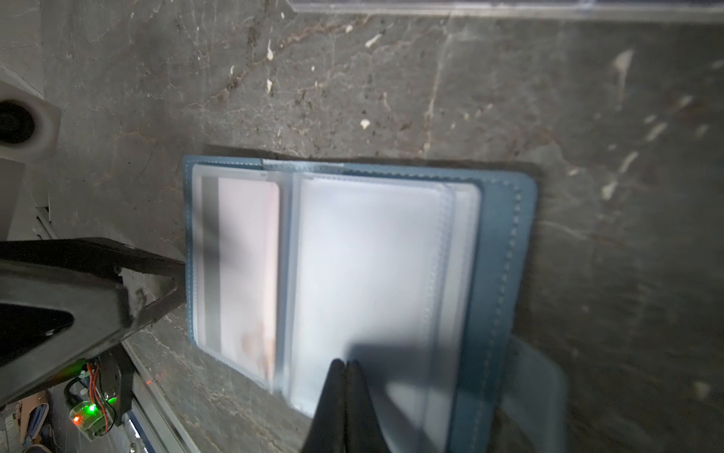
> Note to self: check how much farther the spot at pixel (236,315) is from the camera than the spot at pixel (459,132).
~5.2 centimeters
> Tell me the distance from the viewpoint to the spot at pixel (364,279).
~9.0 centimeters
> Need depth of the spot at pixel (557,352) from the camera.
~6.8 centimeters
